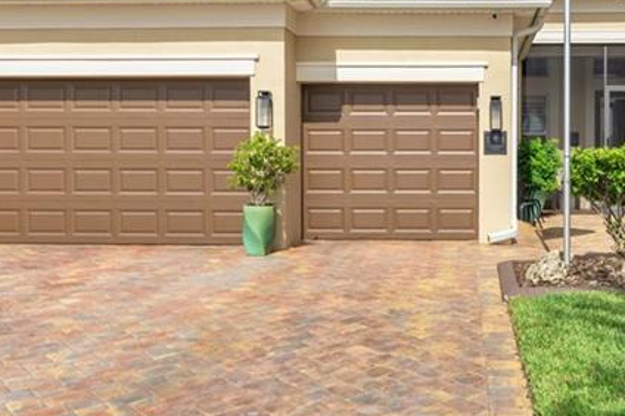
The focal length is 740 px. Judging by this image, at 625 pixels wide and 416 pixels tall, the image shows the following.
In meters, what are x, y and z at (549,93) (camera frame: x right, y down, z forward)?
(5.44, -2.63, 16.34)

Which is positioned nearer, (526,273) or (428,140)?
(526,273)

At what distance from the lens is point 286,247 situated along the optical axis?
1159cm

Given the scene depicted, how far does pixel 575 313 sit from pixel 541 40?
411 inches

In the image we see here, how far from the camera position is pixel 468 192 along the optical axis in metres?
11.6

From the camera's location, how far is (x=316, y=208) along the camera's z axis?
12132 mm

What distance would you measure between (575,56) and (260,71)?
27.2 ft

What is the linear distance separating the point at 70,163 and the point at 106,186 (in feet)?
2.23

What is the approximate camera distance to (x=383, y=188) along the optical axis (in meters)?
11.9

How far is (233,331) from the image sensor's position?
22.9ft

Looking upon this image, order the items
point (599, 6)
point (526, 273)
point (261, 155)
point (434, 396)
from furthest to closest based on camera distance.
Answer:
1. point (599, 6)
2. point (261, 155)
3. point (526, 273)
4. point (434, 396)

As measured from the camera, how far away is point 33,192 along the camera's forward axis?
40.9 ft

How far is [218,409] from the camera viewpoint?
5088mm

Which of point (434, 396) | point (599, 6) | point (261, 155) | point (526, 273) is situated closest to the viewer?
point (434, 396)

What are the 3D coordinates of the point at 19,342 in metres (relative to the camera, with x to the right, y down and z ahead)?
(-2.38, 1.12, 6.93)

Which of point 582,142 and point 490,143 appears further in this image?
point 582,142

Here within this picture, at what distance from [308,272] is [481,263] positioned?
2.30 metres

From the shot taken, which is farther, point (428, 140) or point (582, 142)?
point (582, 142)

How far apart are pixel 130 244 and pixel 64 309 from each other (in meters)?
4.08

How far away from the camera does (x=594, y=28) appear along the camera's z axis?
1548 cm

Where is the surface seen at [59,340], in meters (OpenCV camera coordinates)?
(-2.08, 1.11, 6.97)

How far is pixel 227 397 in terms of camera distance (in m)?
5.29

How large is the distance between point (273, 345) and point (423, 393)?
5.67 feet
